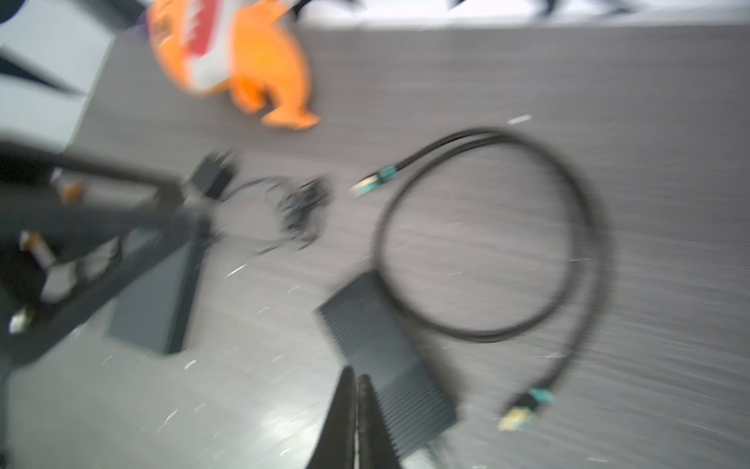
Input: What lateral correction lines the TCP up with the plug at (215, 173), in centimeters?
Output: 18 centimeters to the left
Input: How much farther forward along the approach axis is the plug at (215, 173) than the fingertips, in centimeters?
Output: 27 centimeters
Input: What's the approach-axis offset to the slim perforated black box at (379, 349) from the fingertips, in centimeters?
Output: 11 centimeters
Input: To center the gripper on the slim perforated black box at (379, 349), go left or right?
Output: Right
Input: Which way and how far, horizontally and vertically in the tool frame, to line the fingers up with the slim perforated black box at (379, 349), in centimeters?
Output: 2 centimeters to the right, 10 centimeters down
